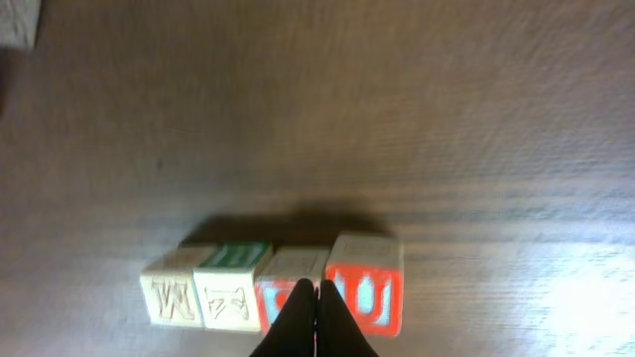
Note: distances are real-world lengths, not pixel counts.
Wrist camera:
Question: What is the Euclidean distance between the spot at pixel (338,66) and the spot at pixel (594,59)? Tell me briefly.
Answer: It's about 9.5cm.

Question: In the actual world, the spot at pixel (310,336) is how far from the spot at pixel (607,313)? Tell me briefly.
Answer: I get 15.4cm.

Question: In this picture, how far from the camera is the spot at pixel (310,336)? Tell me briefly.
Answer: It's about 6.4cm away.

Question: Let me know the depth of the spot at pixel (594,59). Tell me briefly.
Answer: Its depth is about 11.8cm.

